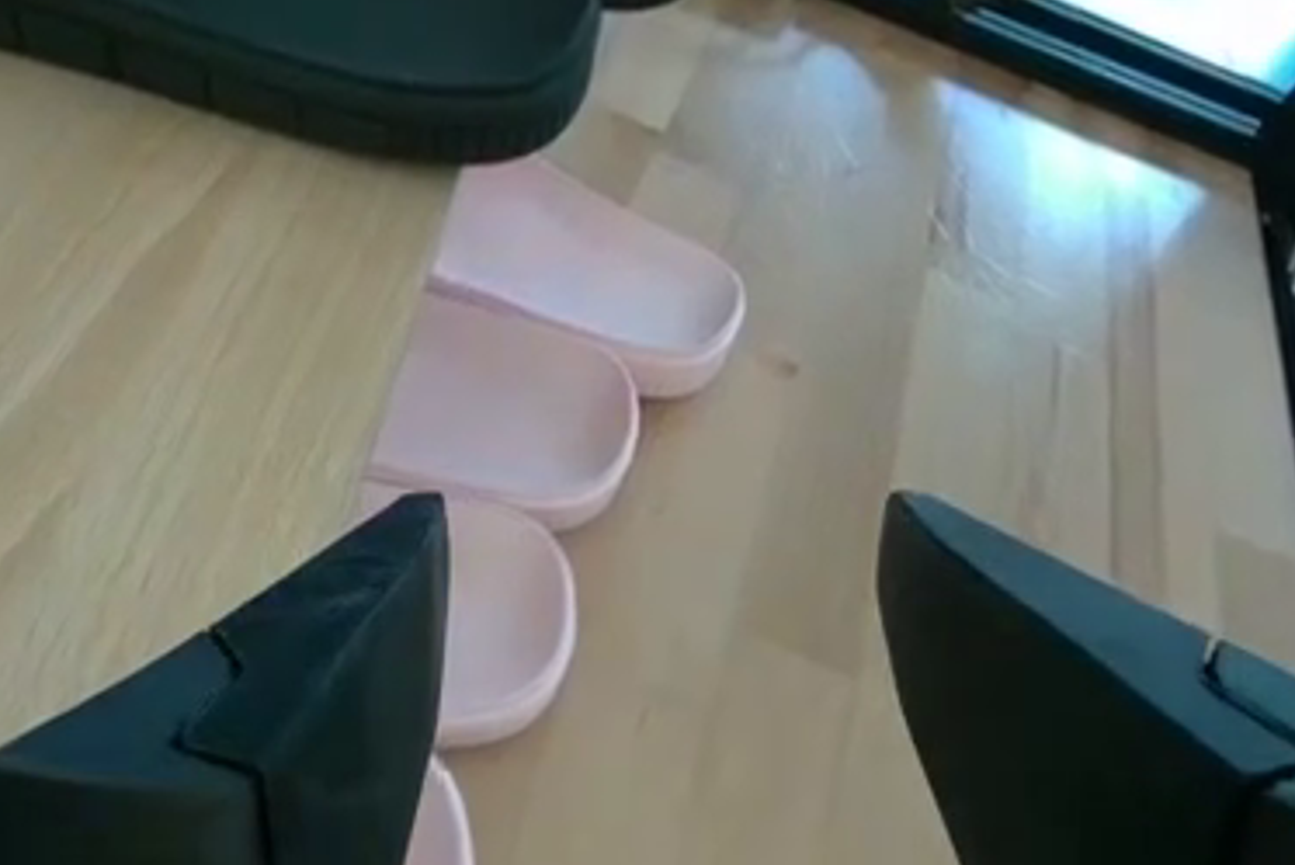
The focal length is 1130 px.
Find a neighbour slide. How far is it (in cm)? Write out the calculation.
Position in the image: (512, 588)
Edges: (505, 736), (512, 511)
Size in the image = √((512 - 505)² + (736 - 511)²) = 225 px
Physical size ≈ 7.3 cm
Depth = focal length × physical size / size in the image = 1130 × 7.3 / 225 = 36.7 cm
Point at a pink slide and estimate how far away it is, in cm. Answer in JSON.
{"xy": [550, 255], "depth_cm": 45.8}
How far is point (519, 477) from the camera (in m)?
0.385
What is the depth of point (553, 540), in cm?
37.2
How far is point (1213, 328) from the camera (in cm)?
56.7
